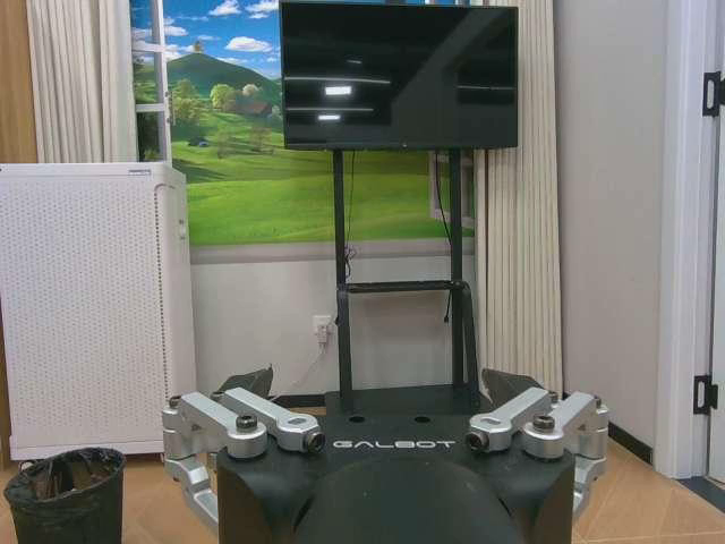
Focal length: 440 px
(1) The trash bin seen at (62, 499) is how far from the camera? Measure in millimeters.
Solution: Depth: 904 mm.
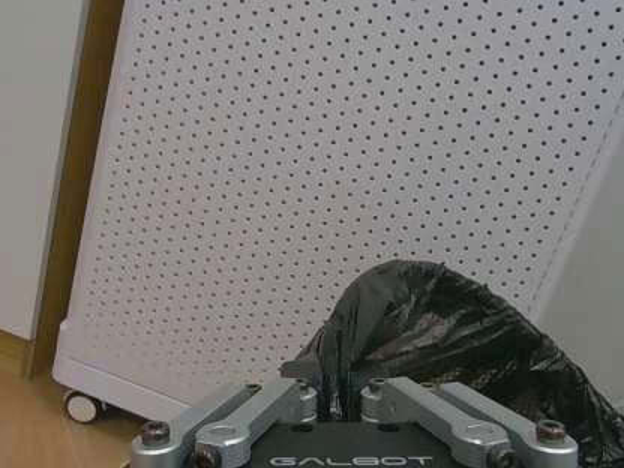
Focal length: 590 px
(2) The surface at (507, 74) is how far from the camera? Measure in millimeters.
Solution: Depth: 595 mm.
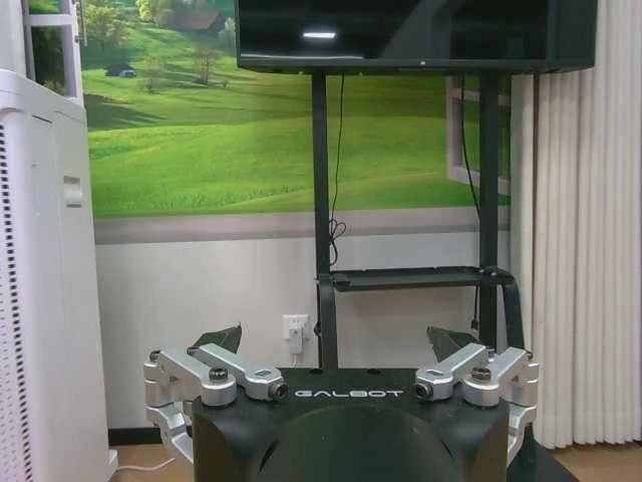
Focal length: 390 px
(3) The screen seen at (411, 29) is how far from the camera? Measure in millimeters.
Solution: Depth: 1024 mm.
